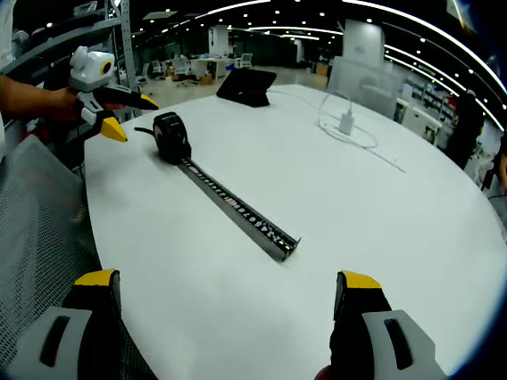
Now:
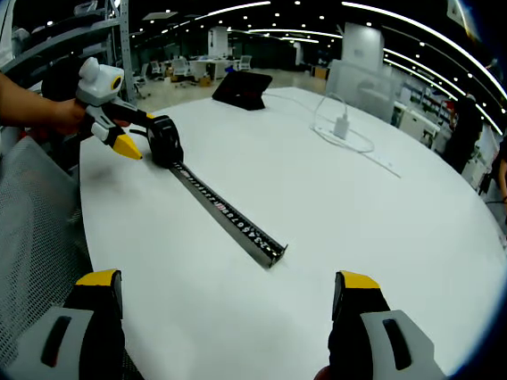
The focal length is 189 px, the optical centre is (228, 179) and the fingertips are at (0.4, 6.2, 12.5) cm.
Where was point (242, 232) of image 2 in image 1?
[254, 226]
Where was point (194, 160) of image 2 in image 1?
[202, 156]
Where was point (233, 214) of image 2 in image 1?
[244, 209]
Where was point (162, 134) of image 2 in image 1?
[170, 130]
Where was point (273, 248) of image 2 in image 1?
[286, 242]
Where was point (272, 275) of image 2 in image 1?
[285, 269]
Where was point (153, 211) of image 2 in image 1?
[162, 208]
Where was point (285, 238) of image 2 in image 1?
[298, 231]
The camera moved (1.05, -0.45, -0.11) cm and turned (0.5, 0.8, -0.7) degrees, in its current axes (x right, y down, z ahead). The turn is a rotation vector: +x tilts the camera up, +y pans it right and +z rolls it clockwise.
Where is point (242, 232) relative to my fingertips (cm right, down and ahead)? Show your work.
Same point in image 1: (254, 226)
Lens distortion: small
With the camera's turn undone = (254, 226) rotated by (-0.5, -0.8, 0.7) degrees = (251, 228)
Disparity in x = 251 - 242 = 9 px, too small to triangulate
Depth ≈ 21.5 cm
Right of the camera ≈ 1.6 cm
Down from the camera ≈ 6.2 cm
Offset = (right, down, depth) - fingertips = (1.6, 6.2, 21.5) - (0.4, 6.2, 12.5) = (1.2, 0.0, 9.0) cm
If I closed now, would that point be between the fingertips? no
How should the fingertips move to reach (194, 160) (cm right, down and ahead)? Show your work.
Same point in image 1: (202, 156)
Lens distortion: small
With the camera's turn undone = (202, 156) rotated by (-0.5, -0.8, 0.7) degrees = (200, 157)
Disparity in x = 200 - 194 = 6 px, too small to triangulate
Depth ≈ 35.5 cm
Right of the camera ≈ -6.6 cm
Down from the camera ≈ -3.7 cm
Offset = (right, down, depth) - fingertips = (-6.6, -3.7, 35.5) - (0.4, 6.2, 12.5) = (-7.0, -9.9, 23.0) cm
If I closed now, would that point be between the fingertips? no
